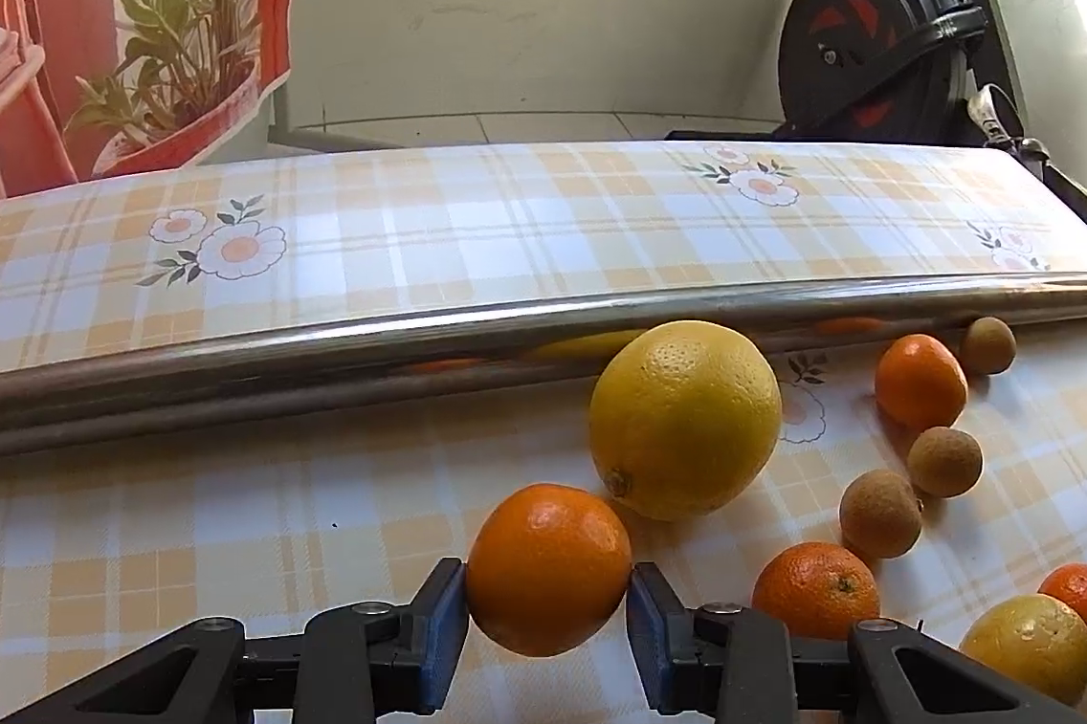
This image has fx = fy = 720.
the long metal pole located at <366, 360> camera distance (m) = 0.217
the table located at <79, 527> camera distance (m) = 0.185
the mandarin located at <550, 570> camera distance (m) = 0.136
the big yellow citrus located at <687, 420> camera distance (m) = 0.188
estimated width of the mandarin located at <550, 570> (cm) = 3.2
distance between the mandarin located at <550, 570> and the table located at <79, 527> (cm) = 15.3
